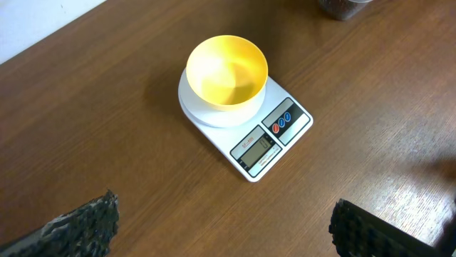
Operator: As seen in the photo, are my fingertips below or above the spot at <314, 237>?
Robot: Above.
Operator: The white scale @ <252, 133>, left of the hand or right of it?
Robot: Right.
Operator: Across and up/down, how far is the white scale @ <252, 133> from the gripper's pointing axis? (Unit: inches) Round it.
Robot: Right by 2 inches, down by 4 inches.
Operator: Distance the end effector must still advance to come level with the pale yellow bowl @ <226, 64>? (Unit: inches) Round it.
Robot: 13 inches.
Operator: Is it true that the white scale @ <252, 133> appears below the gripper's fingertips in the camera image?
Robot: No.
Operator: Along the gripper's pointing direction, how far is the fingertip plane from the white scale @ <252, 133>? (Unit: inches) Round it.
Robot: 10 inches.
